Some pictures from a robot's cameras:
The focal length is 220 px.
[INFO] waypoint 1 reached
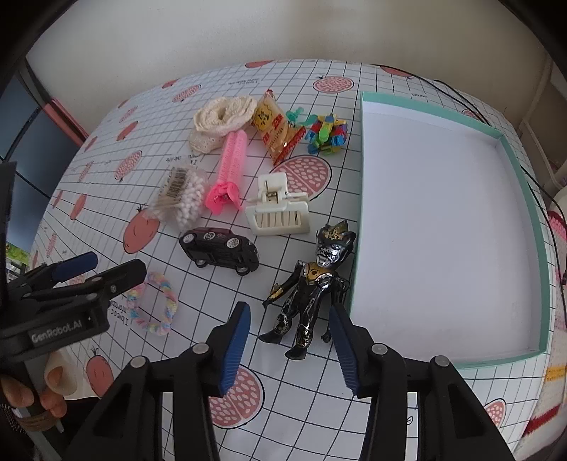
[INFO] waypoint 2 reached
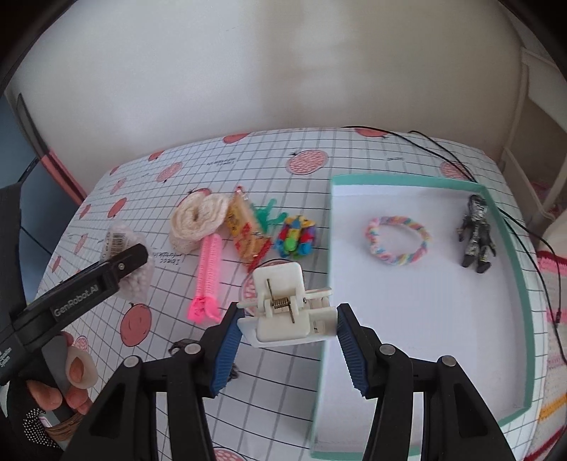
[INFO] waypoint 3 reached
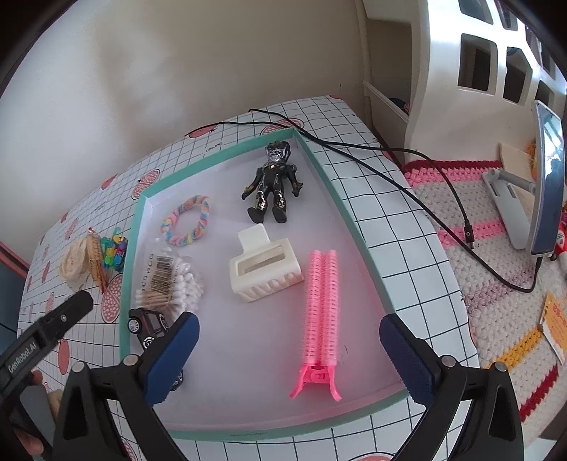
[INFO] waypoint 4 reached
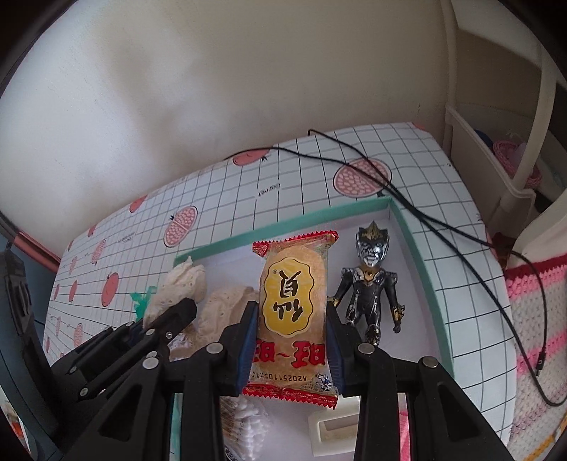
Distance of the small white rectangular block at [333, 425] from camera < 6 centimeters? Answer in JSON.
{"value": false}
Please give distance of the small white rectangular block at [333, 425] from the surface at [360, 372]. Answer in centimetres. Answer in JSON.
{"value_cm": 8.1}
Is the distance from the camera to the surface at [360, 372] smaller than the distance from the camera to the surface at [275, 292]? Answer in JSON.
{"value": true}
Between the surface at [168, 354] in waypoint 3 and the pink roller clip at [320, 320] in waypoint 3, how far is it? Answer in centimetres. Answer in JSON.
{"value_cm": 10.3}
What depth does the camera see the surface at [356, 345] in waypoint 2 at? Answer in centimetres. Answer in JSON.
{"value_cm": 7.8}
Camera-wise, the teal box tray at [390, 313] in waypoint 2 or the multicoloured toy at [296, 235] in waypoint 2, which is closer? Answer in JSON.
{"value": "teal box tray"}
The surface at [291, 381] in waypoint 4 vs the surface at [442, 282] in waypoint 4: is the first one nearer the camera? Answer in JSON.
{"value": true}
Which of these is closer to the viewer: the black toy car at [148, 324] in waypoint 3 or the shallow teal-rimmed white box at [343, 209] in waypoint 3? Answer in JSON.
{"value": "black toy car"}
